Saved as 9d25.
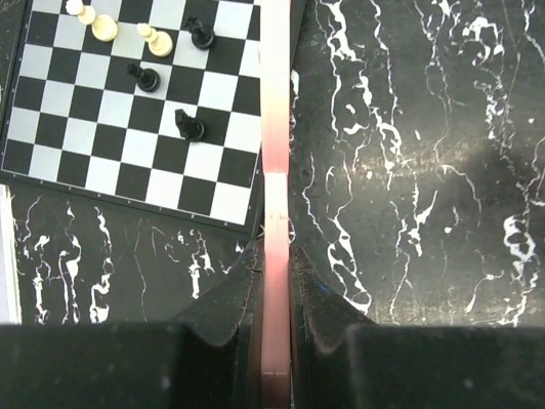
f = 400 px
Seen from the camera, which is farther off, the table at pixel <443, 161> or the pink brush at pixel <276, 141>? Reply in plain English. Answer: Between the table at pixel <443, 161> and the pink brush at pixel <276, 141>, the one lying at greater depth is the table.
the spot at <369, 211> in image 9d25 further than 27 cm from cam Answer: yes
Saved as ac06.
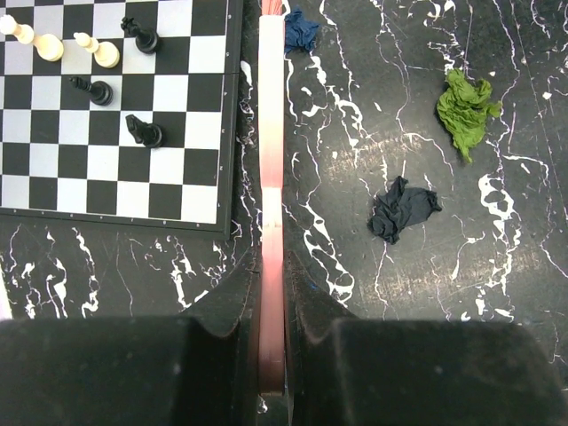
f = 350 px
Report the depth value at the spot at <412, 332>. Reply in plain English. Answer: In camera coordinates, the spot at <412, 332> has a depth of 3.3 cm.
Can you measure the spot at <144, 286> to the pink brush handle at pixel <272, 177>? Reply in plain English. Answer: The segment joining the spot at <144, 286> and the pink brush handle at pixel <272, 177> has a length of 28.8 cm.
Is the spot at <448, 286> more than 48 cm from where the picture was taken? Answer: no
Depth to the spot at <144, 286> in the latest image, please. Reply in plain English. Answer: The spot at <144, 286> in the latest image is at a depth of 37.5 cm.
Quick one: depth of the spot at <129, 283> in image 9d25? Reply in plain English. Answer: The distance between the lens and the spot at <129, 283> in image 9d25 is 43.9 cm.
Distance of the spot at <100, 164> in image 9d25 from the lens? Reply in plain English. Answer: The distance from the camera to the spot at <100, 164> in image 9d25 is 42.4 cm.
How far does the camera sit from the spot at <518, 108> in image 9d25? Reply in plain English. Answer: Measured from the camera, the spot at <518, 108> in image 9d25 is 36.6 cm away.
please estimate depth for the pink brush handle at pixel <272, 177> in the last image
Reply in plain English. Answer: The pink brush handle at pixel <272, 177> in the last image lies at roughly 14.2 cm from the camera.
